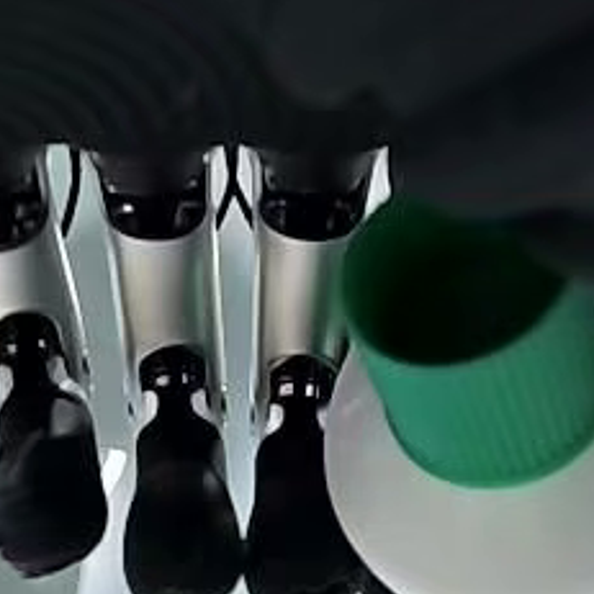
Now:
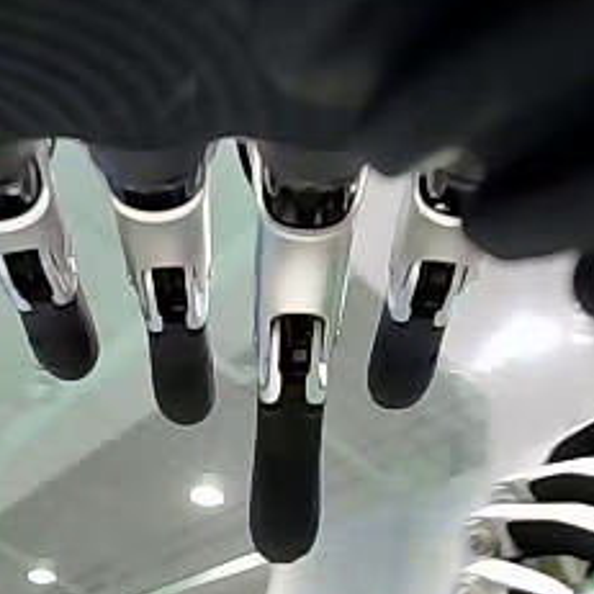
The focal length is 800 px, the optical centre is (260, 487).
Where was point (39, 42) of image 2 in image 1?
on the gripper
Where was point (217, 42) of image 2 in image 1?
on the gripper
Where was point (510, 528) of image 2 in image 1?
moved
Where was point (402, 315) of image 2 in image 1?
moved
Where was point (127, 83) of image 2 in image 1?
on the gripper
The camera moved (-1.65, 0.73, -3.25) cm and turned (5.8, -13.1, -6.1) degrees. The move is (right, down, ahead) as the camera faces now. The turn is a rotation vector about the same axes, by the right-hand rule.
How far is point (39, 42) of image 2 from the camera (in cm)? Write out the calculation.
In image 1: it moves with the camera, so can't triangulate
Depth ≈ 6.2 cm
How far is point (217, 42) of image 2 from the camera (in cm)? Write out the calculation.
In image 1: it moves with the camera, so can't triangulate
Depth ≈ 6.2 cm
